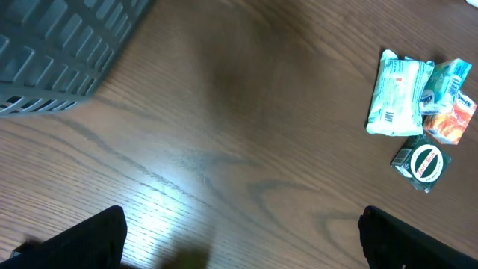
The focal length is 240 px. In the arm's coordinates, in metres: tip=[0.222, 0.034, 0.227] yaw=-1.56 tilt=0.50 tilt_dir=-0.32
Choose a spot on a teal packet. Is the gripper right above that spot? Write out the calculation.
Teal packet: pixel (449, 75)
Where the gripper would land: (209, 161)
Offset right in the image: about 0.322 m
Offset up in the image: about 0.122 m
Image right, in the arm's axes = (cos(yaw), sin(yaw)) = (cos(-1.56), sin(-1.56)) = (0.011, -1.000)
Image up, in the arm's axes = (-sin(yaw), cos(yaw)) = (1.000, 0.011)
Move = offset right * image right + offset up * image up = 0.322 * (0.011, -1.000) + 0.122 * (1.000, 0.011) = (0.126, -0.321) m
Target = tip + move = (0.222, 0.034) + (0.126, -0.321) = (0.348, -0.287) m
Length of the move = sqrt(0.126^2 + (-0.321)^2) = 0.345 m
Lined up (within 0.02 m)? 0.345 >= 0.02, so no
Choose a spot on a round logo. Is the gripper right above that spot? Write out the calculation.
Round logo: pixel (427, 158)
Where the gripper would land: (209, 161)
Offset right in the image: about 0.319 m
Offset up in the image: about 0.007 m
Image right, in the arm's axes = (cos(yaw), sin(yaw)) = (cos(-1.56), sin(-1.56)) = (0.011, -1.000)
Image up, in the arm's axes = (-sin(yaw), cos(yaw)) = (1.000, 0.011)
Move = offset right * image right + offset up * image up = 0.319 * (0.011, -1.000) + 0.007 * (1.000, 0.011) = (0.011, -0.319) m
Target = tip + move = (0.222, 0.034) + (0.011, -0.319) = (0.233, -0.285) m
Length of the move = sqrt(0.011^2 + (-0.319)^2) = 0.319 m
Lined up (within 0.02 m)? 0.319 >= 0.02, so no
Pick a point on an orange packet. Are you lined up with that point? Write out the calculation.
Orange packet: pixel (445, 125)
Where the gripper would land: (209, 161)
Offset right in the image: about 0.343 m
Offset up in the image: about 0.054 m
Image right, in the arm's axes = (cos(yaw), sin(yaw)) = (cos(-1.56), sin(-1.56)) = (0.011, -1.000)
Image up, in the arm's axes = (-sin(yaw), cos(yaw)) = (1.000, 0.011)
Move = offset right * image right + offset up * image up = 0.343 * (0.011, -1.000) + 0.054 * (1.000, 0.011) = (0.058, -0.342) m
Target = tip + move = (0.222, 0.034) + (0.058, -0.342) = (0.280, -0.308) m
Length of the move = sqrt(0.058^2 + (-0.342)^2) = 0.347 m
Lined up (within 0.02 m)? 0.347 >= 0.02, so no
